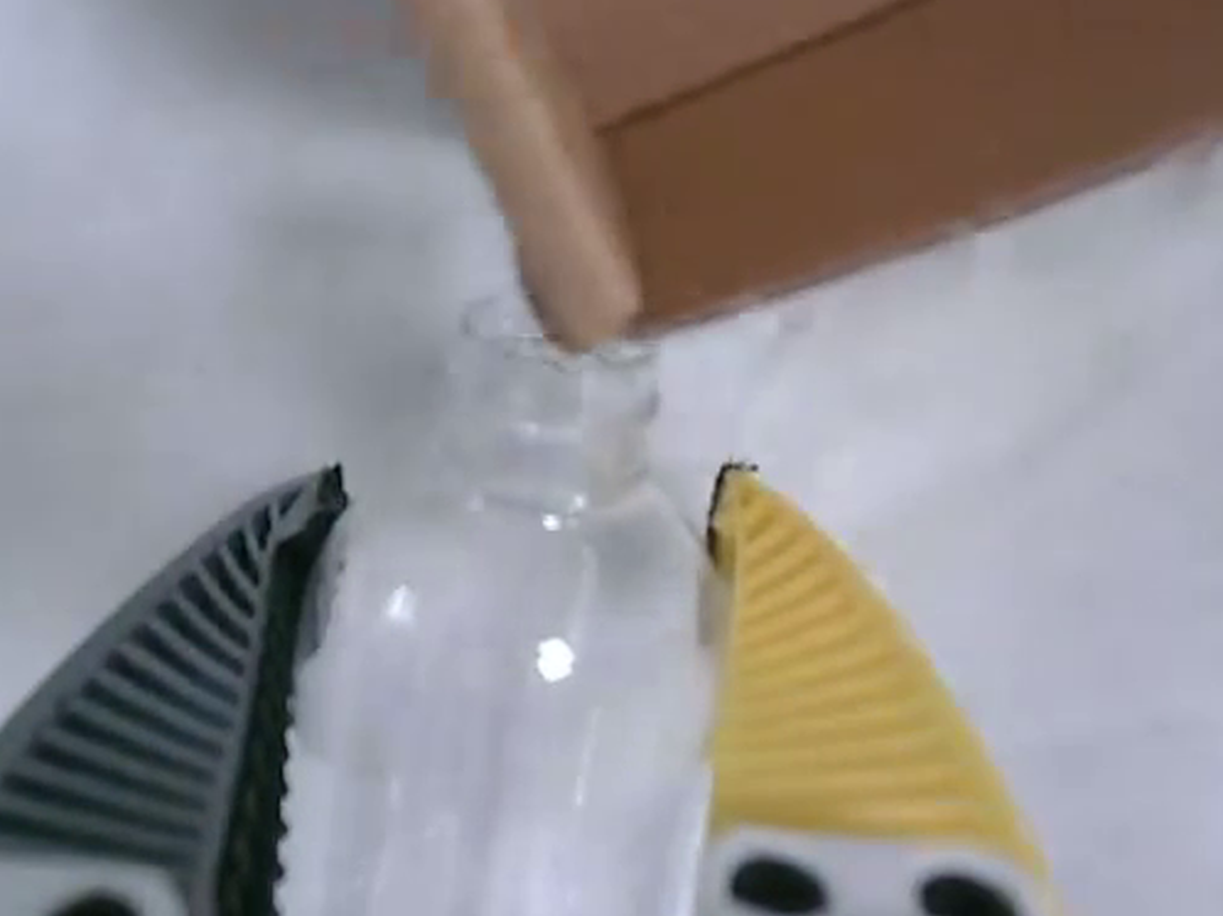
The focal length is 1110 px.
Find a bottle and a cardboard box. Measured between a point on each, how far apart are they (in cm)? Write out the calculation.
Bottle: pixel (504, 683), depth ≈ 9.9 cm
Cardboard box: pixel (777, 13), depth ≈ 11.4 cm
Offset across the image ≈ 7.0 cm
Depth offset = 11.4 - 9.9 = 1.5 cm
Distance = √(offset across the image² + depth offset²) = √(7.0² + 1.5²) = 7.2 cm
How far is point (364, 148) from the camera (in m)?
0.119
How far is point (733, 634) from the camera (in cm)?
10.0
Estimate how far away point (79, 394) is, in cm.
13.1
